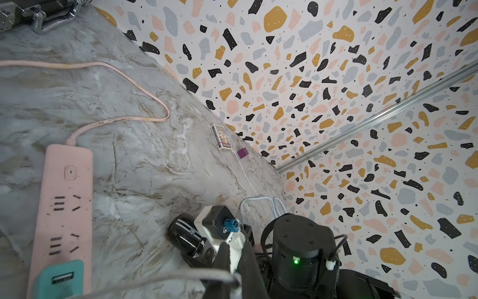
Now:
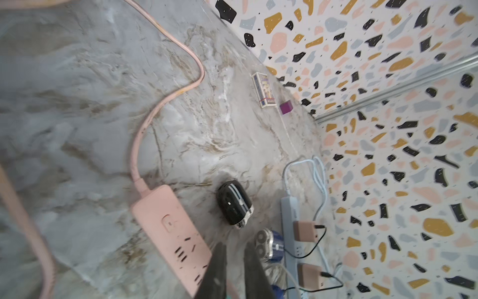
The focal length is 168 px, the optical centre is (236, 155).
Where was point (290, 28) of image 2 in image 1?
[239, 98]
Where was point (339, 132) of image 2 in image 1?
[297, 179]
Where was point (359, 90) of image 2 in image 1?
[304, 143]
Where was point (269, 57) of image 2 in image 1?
[228, 117]
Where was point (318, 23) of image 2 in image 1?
[258, 95]
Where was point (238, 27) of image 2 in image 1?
[200, 95]
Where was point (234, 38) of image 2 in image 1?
[196, 102]
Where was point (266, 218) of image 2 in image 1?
hidden
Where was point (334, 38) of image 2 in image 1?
[272, 105]
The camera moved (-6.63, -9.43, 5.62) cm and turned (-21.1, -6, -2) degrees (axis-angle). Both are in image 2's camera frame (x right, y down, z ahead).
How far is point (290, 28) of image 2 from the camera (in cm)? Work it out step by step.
In image 1: (239, 98)
Lens distortion: small, but non-square pixels can throw off triangulation
Estimated depth ~ 46.4 cm
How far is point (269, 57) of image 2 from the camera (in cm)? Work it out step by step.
In image 1: (228, 117)
Lens distortion: small, but non-square pixels can throw off triangulation
Estimated depth ~ 54.4 cm
